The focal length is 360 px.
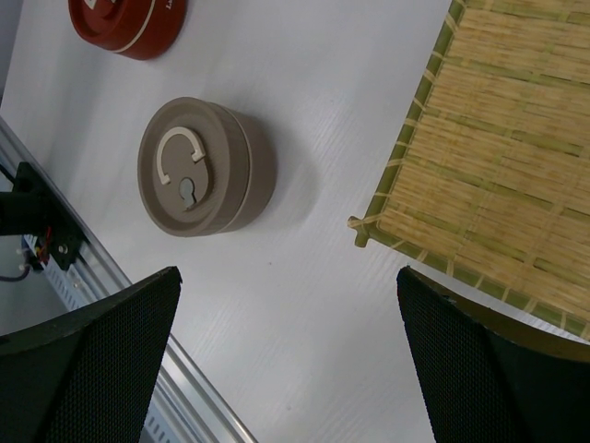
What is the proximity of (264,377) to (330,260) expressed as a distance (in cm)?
13.7

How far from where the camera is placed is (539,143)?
0.709 feet

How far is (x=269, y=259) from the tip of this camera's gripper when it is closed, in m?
0.186

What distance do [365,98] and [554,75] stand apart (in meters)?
0.120

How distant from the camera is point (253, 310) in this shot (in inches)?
13.66

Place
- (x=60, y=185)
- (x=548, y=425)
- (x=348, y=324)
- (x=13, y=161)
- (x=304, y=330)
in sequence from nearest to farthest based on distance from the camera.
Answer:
(x=548, y=425), (x=348, y=324), (x=304, y=330), (x=60, y=185), (x=13, y=161)

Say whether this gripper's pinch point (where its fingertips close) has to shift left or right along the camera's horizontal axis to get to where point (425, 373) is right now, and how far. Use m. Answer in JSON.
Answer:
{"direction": "right", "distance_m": 0.048}

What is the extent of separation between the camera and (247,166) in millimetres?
286

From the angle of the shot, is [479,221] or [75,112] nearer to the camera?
[479,221]

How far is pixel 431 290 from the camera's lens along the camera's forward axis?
0.388 feet

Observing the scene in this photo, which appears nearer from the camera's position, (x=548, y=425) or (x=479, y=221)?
(x=548, y=425)

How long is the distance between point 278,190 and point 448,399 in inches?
9.53

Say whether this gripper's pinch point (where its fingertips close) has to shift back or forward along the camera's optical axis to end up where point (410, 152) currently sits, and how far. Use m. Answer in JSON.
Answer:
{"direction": "forward", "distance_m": 0.102}

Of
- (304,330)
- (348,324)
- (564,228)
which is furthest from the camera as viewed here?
(304,330)

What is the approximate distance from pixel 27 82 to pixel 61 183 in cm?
19.1

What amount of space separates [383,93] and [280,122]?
0.308 feet

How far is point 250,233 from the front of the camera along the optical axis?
0.344m

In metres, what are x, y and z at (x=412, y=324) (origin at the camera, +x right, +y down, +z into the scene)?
(0.044, 0.037, 0.135)

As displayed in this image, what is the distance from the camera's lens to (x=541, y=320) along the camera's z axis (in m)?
0.221

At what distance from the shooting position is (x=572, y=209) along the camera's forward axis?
209 mm

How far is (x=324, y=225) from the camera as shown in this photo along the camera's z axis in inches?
11.86

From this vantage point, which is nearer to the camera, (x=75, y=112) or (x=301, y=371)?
(x=301, y=371)

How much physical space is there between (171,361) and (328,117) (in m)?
0.318

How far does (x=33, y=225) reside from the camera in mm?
509

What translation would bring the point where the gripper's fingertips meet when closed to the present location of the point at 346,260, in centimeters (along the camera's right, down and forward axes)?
(4.5, 0.9, 14.4)

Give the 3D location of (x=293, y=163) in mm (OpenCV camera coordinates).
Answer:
(-1, -53, 315)

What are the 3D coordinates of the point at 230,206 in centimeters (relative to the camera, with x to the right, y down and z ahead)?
(-5.1, -1.4, 28.5)
